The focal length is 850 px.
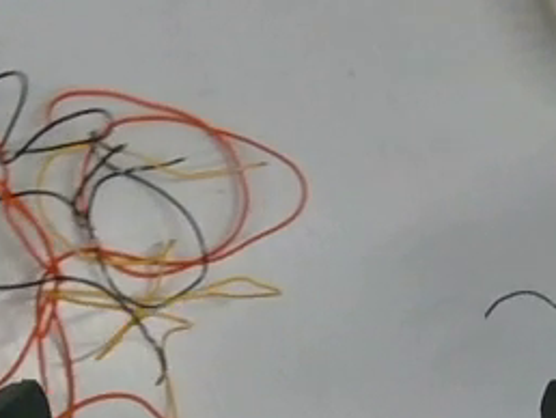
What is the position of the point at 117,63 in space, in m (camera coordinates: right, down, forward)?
(-0.070, -0.060, 0.360)

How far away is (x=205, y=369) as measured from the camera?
1.154 ft

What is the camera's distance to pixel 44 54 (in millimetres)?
345

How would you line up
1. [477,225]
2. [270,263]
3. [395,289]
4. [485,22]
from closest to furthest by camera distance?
[270,263] < [395,289] < [477,225] < [485,22]

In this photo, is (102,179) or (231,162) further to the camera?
(231,162)

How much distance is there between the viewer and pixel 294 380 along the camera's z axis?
14.67 inches

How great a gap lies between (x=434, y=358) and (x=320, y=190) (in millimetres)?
104

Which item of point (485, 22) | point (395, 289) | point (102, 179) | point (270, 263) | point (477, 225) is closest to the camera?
point (102, 179)

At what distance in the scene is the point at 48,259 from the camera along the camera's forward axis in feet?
1.075

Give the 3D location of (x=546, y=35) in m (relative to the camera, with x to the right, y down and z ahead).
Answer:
(0.157, -0.103, 0.510)

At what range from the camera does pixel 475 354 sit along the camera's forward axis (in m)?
0.431

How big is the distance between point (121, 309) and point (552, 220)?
265 mm

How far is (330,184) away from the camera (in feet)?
1.326

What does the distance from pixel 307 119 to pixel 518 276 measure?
5.99 inches

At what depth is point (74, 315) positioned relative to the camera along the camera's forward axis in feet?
1.076

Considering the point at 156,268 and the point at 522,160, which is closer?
the point at 156,268

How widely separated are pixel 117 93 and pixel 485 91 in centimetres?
21.6

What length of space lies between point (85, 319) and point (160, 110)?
0.317 ft

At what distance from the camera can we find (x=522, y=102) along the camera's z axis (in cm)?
48.7

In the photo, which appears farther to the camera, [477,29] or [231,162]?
[477,29]

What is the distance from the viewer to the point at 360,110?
42.3cm

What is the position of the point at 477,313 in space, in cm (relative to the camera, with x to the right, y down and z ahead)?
(10.2, 5.5, 43.8)

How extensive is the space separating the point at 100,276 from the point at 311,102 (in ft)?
0.450
